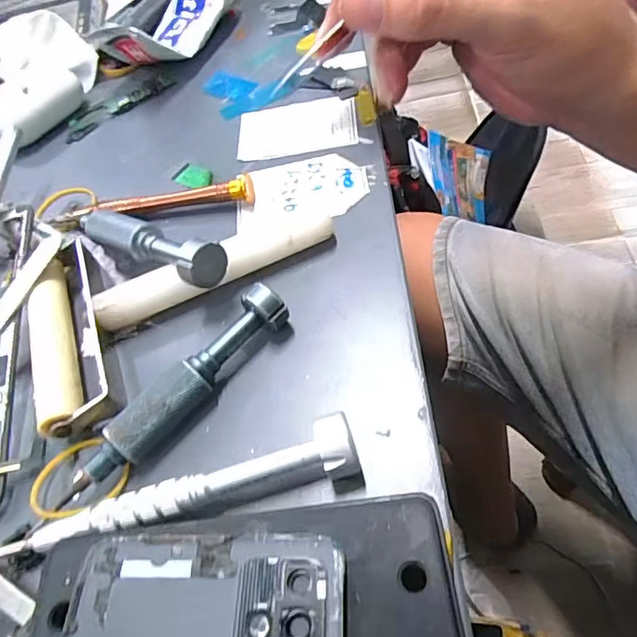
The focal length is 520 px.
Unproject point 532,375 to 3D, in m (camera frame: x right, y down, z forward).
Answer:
(0.178, 0.047, 0.430)

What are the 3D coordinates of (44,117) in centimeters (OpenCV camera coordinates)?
(-15.4, -11.4, 29.1)

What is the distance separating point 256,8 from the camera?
0.340m

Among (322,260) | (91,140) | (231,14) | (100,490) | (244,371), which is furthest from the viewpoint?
(231,14)

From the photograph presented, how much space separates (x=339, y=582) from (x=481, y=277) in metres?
0.364

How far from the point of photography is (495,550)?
29.76 inches

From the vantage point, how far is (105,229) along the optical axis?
0.220 meters

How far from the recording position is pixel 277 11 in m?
0.330

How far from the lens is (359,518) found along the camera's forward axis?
135 millimetres

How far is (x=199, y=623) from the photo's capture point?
0.128m

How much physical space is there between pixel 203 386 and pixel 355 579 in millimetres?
79

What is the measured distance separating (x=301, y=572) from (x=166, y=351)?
10.2 cm

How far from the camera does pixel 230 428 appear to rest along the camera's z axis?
17.5 centimetres

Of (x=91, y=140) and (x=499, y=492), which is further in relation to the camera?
(x=499, y=492)

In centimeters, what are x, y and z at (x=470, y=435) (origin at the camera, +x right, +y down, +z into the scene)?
(22.2, 17.0, 75.1)

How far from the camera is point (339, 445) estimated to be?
5.86 inches

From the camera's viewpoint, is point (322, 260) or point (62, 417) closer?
point (62, 417)

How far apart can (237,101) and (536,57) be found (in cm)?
15.1

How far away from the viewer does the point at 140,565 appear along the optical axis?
0.137 metres

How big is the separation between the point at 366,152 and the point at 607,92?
0.369 ft

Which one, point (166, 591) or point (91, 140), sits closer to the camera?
point (166, 591)

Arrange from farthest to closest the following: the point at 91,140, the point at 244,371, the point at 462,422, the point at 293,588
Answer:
the point at 462,422 > the point at 91,140 > the point at 244,371 > the point at 293,588

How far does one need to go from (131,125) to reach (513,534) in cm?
73.6
